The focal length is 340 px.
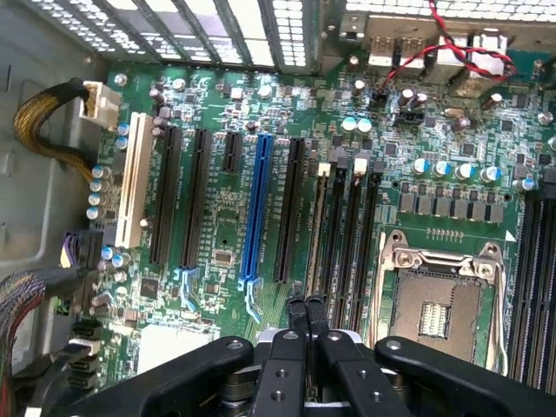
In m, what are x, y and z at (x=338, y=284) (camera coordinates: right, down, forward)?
(0.038, 0.044, 0.211)

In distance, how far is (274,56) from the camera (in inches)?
7.74

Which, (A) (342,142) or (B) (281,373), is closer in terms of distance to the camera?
(B) (281,373)

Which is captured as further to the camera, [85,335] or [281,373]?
[85,335]

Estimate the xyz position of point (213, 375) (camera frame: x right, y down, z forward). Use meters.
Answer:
(-0.017, 0.044, 0.092)

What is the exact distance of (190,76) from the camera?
0.23 metres

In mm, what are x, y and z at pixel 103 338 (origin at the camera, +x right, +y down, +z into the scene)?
(-118, 85, 230)

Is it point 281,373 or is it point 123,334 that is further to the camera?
point 123,334

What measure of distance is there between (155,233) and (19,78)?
0.355ft

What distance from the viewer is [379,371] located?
3.41 inches

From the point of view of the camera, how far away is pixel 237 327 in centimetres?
22.0

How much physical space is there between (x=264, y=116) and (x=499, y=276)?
0.564 feet

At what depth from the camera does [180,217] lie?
22.4 cm

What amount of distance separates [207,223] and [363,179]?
0.339 feet

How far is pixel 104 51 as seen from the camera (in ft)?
0.72

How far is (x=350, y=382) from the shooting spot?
8.2 cm

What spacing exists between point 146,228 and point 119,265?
0.03m

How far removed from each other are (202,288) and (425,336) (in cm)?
14.1

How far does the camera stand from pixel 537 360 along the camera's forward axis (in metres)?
0.20

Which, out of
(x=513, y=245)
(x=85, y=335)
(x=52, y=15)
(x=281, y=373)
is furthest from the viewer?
(x=85, y=335)

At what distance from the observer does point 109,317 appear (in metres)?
0.23

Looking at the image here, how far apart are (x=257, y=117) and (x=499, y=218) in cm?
15.8

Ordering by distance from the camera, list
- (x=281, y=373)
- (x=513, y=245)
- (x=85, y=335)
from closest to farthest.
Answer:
(x=281, y=373)
(x=513, y=245)
(x=85, y=335)
